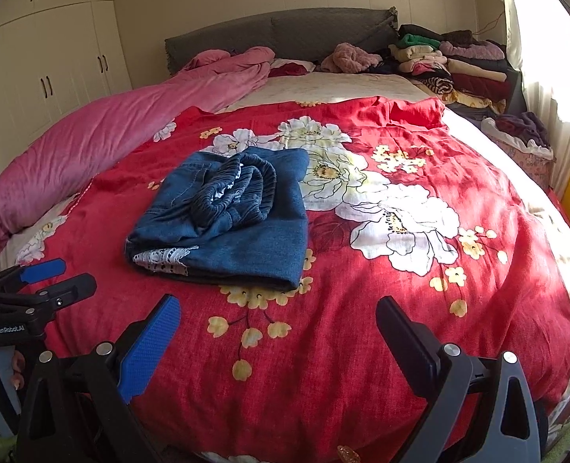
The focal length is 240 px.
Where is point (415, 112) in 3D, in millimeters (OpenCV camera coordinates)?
(306, -275, 457)

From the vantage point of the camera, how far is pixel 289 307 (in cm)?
19.2

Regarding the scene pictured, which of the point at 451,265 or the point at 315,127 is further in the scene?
the point at 315,127

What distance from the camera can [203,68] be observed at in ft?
3.621

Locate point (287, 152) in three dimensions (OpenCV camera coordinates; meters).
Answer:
(0.003, -0.114, 0.336)

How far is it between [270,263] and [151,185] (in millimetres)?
316

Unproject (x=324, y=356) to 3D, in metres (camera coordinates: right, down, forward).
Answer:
(0.029, 0.090, 0.157)

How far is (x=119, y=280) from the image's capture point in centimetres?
23.2

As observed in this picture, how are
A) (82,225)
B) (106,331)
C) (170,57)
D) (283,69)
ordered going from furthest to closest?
1. (170,57)
2. (283,69)
3. (82,225)
4. (106,331)

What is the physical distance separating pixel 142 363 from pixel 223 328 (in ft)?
0.397

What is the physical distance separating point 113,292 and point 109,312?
0.026 m

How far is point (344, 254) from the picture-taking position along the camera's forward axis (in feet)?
0.743

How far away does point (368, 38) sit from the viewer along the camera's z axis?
4.669ft

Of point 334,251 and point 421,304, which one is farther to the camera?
point 334,251

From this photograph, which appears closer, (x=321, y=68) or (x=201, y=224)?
(x=201, y=224)

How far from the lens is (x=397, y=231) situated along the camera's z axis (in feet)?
0.759

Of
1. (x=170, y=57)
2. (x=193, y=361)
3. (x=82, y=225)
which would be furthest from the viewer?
(x=170, y=57)

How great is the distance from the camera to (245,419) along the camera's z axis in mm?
140

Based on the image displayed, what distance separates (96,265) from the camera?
0.825 feet

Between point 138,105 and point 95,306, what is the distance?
0.640 metres

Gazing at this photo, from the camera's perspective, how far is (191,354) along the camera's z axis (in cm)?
17.2

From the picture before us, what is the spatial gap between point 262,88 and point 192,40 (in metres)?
1.404

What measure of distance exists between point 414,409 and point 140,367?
168 mm
